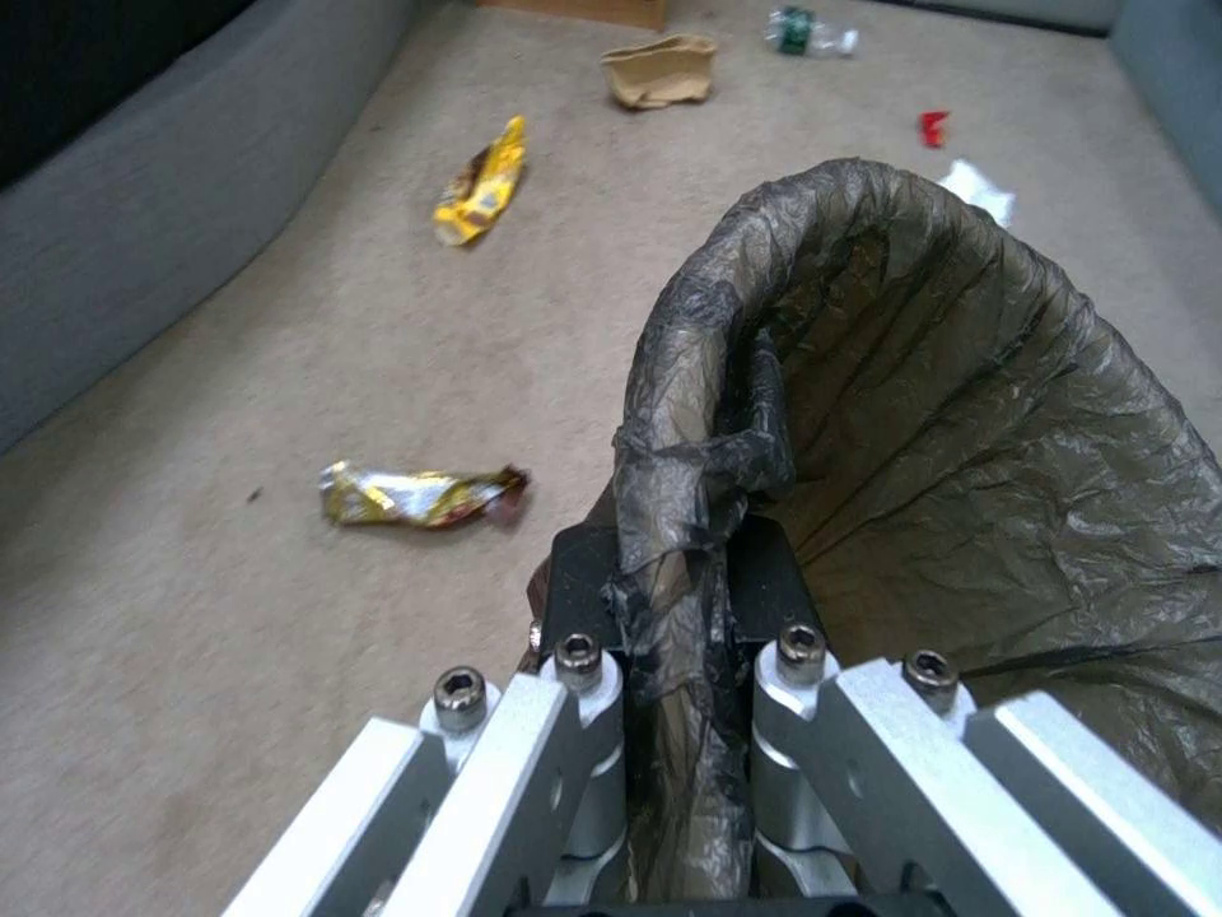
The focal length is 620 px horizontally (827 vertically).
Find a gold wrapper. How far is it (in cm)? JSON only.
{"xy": [421, 498], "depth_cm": 56.8}
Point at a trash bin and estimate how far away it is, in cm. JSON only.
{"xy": [867, 371], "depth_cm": 18.1}
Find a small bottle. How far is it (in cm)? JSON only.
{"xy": [816, 40], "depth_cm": 119.6}
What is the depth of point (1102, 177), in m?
1.008
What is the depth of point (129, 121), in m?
0.588
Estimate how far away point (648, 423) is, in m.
0.119
